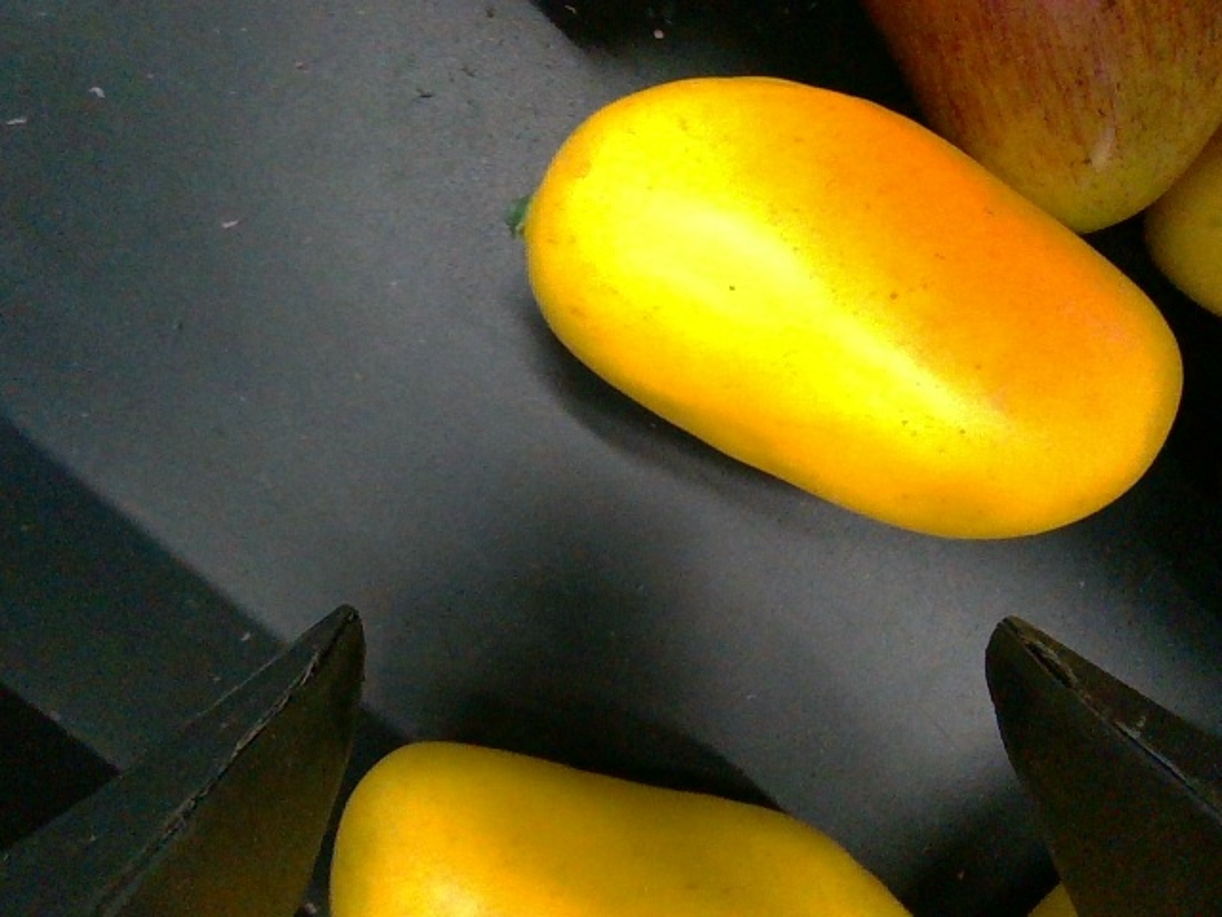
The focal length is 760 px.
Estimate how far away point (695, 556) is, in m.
0.161
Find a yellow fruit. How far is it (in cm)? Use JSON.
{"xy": [778, 262], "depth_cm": 10.6}
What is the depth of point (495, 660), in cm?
15.9
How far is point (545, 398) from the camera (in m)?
0.156
